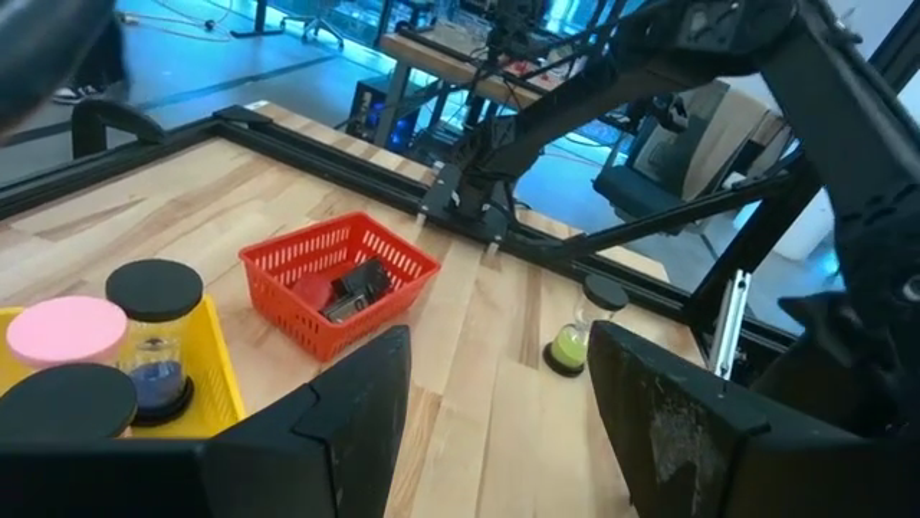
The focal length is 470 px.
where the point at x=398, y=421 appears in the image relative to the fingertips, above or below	below
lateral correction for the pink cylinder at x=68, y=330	left
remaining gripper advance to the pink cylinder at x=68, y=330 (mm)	96
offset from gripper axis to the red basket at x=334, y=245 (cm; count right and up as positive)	(-14.4, -9.0)
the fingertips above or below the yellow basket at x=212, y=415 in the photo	above
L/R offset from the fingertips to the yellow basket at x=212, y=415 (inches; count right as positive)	-6.8
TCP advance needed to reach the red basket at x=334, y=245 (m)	0.359
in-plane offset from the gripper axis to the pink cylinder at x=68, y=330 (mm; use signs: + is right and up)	(-197, -48)
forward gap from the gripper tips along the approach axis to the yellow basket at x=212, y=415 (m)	0.149
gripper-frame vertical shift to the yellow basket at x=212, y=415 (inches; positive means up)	-5.4
